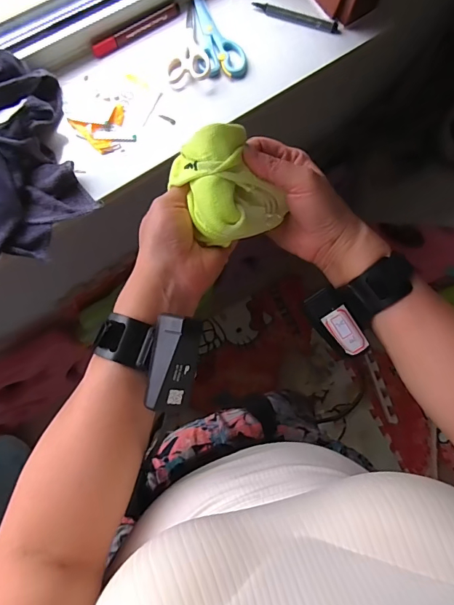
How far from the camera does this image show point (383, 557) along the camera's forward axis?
200mm

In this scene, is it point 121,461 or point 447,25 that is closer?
point 121,461

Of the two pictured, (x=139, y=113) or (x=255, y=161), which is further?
(x=139, y=113)

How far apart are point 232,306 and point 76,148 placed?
3.185 ft

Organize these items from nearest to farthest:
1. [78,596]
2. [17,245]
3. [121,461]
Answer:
[78,596] < [121,461] < [17,245]

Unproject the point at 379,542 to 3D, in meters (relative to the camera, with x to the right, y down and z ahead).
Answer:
(0.075, 0.118, 0.206)

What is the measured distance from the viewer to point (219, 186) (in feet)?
1.062

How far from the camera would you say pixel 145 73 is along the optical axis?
49.8 cm

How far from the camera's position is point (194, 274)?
0.335 metres

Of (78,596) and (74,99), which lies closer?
(78,596)

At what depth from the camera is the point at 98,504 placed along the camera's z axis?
0.289 meters

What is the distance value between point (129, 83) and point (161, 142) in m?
0.091

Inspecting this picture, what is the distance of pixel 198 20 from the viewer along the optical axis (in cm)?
51.4

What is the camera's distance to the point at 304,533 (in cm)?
21.9

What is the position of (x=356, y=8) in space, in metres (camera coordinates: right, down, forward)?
(0.165, -0.376, 0.509)

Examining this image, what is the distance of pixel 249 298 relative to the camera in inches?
56.24

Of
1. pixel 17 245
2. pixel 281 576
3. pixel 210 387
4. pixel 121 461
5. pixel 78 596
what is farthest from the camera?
pixel 210 387

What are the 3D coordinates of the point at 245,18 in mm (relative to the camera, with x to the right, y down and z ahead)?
(24, -376, 524)

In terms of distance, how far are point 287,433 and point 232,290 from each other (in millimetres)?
1006

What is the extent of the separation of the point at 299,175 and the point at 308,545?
0.261 m

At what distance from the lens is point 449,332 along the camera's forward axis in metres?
0.340

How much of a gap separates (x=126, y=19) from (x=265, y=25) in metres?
0.181

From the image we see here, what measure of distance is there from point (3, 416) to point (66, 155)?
769 millimetres
